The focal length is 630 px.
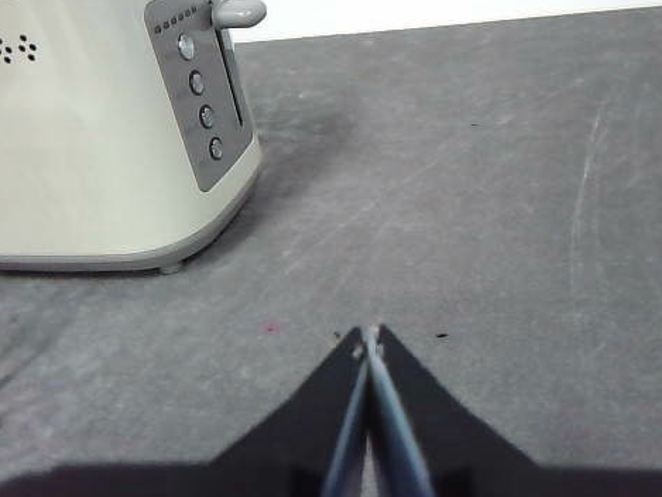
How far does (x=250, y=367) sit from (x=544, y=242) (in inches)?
6.96

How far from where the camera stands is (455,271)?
351mm

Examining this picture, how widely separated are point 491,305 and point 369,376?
0.224m

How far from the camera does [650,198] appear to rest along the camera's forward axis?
0.372 meters

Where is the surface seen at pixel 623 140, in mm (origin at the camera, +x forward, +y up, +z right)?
(434, 76, 205)

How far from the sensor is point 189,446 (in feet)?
0.936

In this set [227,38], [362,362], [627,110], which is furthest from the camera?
[627,110]

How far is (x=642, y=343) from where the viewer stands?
282 millimetres

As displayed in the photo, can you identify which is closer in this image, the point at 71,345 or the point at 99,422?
the point at 99,422

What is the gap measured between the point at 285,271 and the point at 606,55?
39.2cm

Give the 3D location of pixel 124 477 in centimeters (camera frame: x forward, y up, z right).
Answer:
(5.9, -2.0, -1.8)

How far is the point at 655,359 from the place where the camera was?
0.274 metres

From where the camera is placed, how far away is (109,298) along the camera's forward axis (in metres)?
0.389

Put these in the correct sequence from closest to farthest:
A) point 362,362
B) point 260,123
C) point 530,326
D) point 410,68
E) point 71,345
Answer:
point 362,362 < point 530,326 < point 71,345 < point 260,123 < point 410,68

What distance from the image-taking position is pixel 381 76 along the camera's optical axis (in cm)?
62.5

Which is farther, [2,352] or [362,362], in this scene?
[2,352]

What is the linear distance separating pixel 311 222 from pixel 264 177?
0.084 m

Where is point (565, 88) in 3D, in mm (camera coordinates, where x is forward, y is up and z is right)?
(526, 136, 199)

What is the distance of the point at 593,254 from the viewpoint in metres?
0.339

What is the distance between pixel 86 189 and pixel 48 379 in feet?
0.330

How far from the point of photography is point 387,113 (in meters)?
0.549

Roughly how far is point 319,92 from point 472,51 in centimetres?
16.8

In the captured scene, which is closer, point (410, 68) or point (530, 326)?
point (530, 326)
